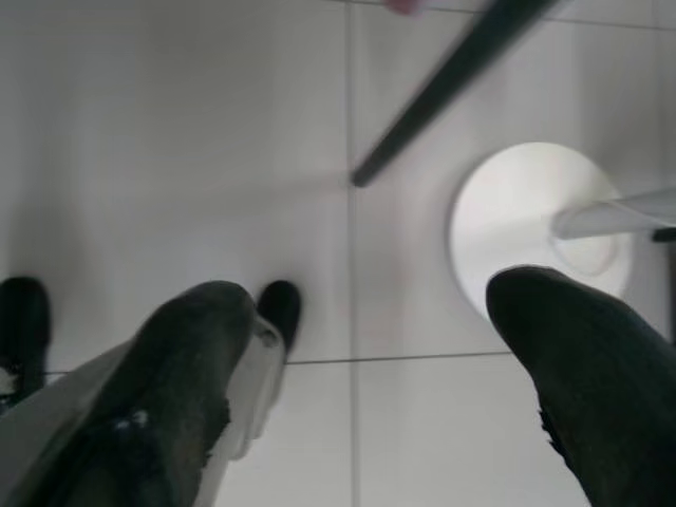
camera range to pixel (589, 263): 68.5 centimeters
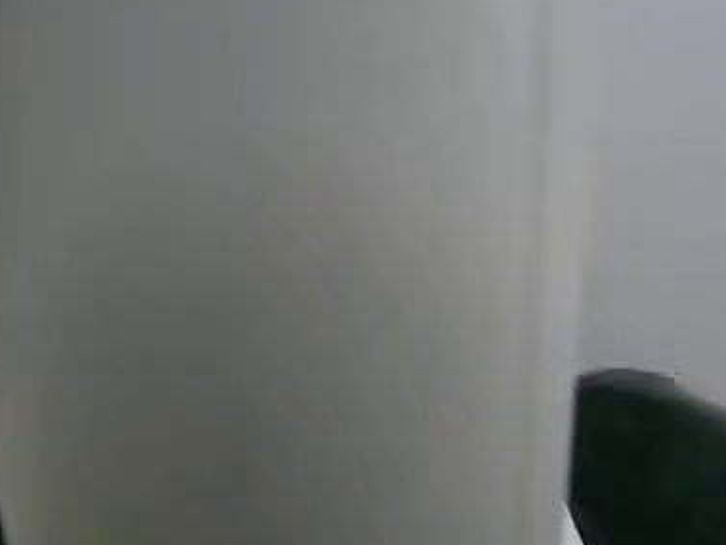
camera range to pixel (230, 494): 5.2 centimeters
